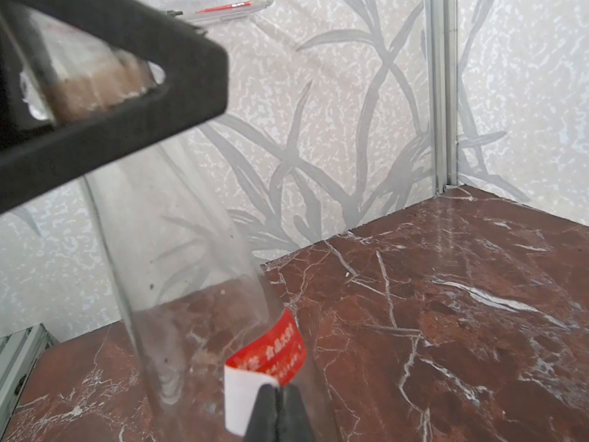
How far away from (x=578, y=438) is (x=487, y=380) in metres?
0.061

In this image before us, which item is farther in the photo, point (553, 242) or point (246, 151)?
point (246, 151)

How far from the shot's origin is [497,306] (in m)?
0.362

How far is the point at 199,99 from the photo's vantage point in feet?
0.255

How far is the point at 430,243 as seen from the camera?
0.478 m

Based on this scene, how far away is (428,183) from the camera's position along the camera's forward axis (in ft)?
2.185

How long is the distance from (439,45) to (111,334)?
2.081 ft

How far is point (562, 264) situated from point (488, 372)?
0.182m

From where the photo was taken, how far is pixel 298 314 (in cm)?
40.8

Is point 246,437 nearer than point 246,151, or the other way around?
point 246,437

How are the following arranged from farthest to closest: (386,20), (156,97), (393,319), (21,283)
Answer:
(386,20)
(21,283)
(393,319)
(156,97)

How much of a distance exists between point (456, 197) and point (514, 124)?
12.8 centimetres

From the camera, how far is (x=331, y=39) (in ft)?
1.695

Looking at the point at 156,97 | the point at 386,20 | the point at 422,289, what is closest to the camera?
the point at 156,97

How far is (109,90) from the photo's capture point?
0.083 meters

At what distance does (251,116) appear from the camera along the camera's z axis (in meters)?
0.510

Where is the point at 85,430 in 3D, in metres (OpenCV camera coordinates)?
(-0.205, 0.190, 0.326)

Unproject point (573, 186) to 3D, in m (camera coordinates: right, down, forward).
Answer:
(0.371, -0.044, 0.470)

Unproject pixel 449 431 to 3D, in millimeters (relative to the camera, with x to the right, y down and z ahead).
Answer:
(116, 148, 268)

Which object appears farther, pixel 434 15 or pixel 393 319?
pixel 434 15

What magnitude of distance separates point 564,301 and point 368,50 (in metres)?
0.409

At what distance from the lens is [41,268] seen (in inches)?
18.64

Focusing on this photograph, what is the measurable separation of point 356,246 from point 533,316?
221 millimetres
